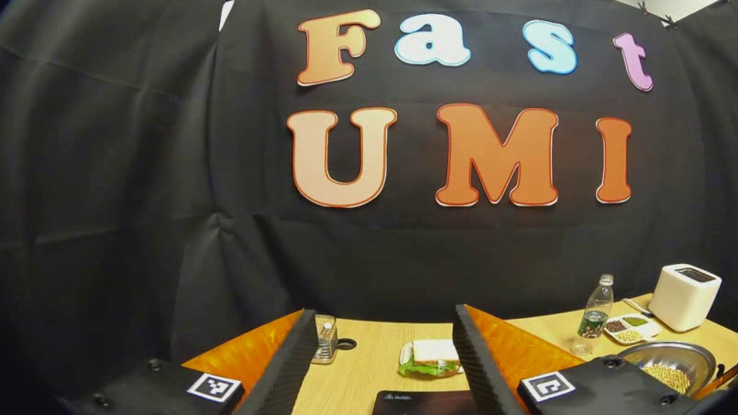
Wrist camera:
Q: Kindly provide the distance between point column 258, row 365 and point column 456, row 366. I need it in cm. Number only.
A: 54.4
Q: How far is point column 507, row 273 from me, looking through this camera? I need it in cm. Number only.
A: 72.8
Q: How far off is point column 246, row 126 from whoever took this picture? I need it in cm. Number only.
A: 78.8
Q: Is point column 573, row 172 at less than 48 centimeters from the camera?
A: No.
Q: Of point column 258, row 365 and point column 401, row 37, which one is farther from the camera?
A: point column 401, row 37
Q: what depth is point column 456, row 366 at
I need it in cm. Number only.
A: 49.0
